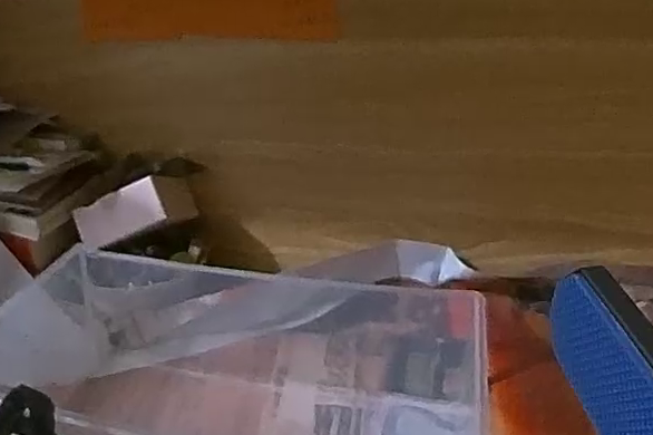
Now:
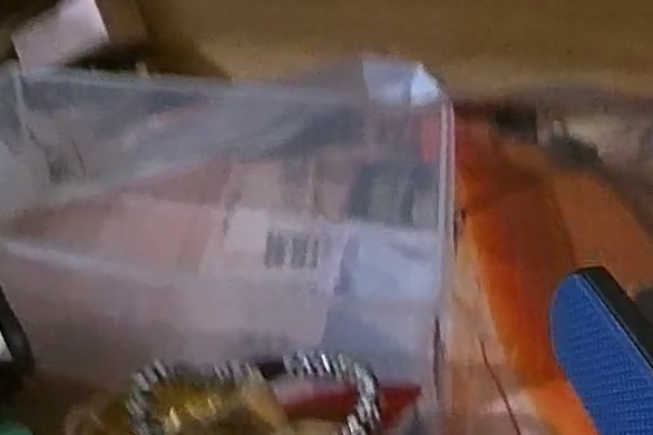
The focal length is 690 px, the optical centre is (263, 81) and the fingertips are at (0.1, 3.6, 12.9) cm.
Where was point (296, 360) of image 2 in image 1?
out of view
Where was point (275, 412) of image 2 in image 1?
out of view
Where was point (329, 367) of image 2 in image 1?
out of view
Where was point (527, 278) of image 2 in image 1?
out of view
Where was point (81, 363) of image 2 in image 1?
out of view
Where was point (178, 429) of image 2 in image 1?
out of view
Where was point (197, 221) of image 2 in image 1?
[251, 395]
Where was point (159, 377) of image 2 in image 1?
out of view
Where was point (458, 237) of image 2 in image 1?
[486, 404]
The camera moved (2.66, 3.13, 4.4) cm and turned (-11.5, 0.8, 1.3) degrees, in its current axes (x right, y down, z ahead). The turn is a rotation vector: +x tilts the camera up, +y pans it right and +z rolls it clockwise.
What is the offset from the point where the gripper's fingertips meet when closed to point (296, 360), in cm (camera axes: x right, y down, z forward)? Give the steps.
In image 1: out of view, so can't triangulate
Depth by eye ≈ 18.1 cm
Right of the camera ≈ 0.9 cm
Down from the camera ≈ 7.8 cm
From the fingertips = (right, down, depth) − fingertips = (0.9, 7.8, 18.1) − (0.1, 3.6, 12.9) = (0.8, 4.2, 5.2) cm
Between the fingers? no
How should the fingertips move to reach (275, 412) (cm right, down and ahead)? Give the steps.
In image 1: out of view, so can't triangulate
Depth by eye ≈ 16.0 cm
Right of the camera ≈ 0.3 cm
Down from the camera ≈ 8.3 cm
From the fingertips = (right, down, depth) − fingertips = (0.3, 8.3, 16.0) − (0.1, 3.6, 12.9) = (0.2, 4.7, 3.1) cm
Between the fingers? no
